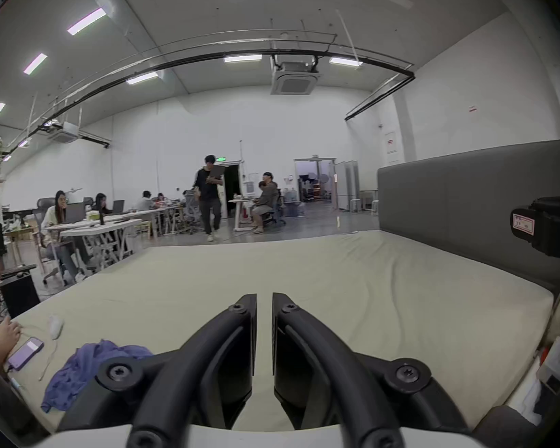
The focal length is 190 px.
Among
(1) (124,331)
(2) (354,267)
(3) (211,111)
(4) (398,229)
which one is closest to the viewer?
(1) (124,331)

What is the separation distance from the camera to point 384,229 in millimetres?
1439

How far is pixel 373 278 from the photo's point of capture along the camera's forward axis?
2.355 feet

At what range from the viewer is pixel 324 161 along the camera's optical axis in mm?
7690

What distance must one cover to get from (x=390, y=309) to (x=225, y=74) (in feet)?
25.17

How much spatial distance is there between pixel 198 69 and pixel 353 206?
718.4cm

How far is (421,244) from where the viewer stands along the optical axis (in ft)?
3.30

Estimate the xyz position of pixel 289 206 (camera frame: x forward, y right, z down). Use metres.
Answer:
(6.491, 0.306, -0.580)

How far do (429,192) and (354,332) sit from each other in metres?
0.94

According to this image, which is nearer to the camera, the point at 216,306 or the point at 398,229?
the point at 216,306

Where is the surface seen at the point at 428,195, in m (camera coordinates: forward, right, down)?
(0.922, 0.873, -0.150)

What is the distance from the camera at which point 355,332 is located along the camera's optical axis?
439 mm

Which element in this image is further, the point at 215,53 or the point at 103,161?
the point at 103,161

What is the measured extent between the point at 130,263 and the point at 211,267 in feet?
1.92

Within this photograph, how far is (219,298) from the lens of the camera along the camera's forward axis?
0.66 metres

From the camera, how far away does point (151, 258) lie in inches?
44.09

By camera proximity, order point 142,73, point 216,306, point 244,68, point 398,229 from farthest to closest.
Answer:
1. point 244,68
2. point 142,73
3. point 398,229
4. point 216,306

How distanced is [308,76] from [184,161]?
17.685ft

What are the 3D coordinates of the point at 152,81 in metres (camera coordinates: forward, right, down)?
(4.492, -4.344, -4.957)

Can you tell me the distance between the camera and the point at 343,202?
6996 millimetres

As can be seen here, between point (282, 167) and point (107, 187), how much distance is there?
7.65m

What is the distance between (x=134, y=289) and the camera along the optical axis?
673 mm
